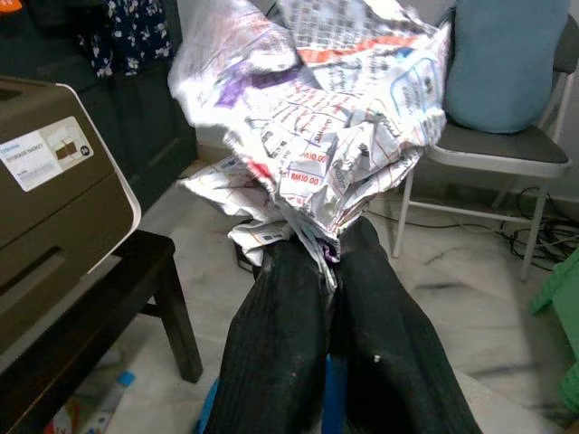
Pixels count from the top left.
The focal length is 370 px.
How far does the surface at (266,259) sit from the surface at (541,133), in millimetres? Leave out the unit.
1241
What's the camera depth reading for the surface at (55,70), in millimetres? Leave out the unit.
891
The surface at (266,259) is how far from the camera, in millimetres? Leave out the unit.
78
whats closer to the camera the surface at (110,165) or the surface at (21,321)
surface at (21,321)
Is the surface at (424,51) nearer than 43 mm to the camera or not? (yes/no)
no
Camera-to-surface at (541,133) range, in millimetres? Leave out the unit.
1057
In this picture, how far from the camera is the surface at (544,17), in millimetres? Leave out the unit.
980
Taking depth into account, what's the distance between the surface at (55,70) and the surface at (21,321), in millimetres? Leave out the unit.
756
